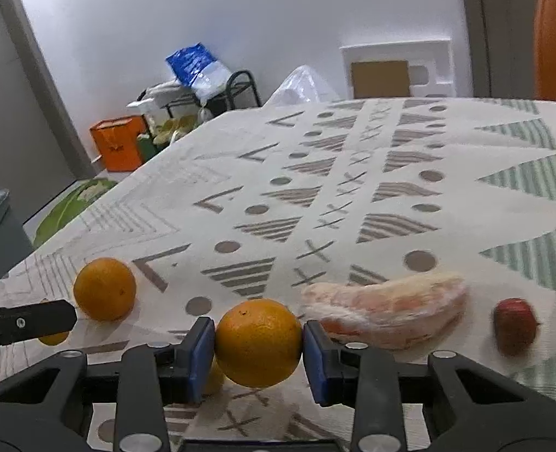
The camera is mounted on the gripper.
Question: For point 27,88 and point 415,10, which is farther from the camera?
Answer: point 27,88

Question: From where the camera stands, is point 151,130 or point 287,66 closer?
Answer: point 287,66

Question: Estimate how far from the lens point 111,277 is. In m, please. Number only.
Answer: 0.24

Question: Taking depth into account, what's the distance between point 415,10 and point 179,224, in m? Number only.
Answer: 1.46

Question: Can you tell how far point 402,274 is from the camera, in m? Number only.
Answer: 0.22

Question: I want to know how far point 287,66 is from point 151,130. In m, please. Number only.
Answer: 0.85

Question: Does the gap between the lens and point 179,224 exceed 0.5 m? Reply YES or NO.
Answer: NO

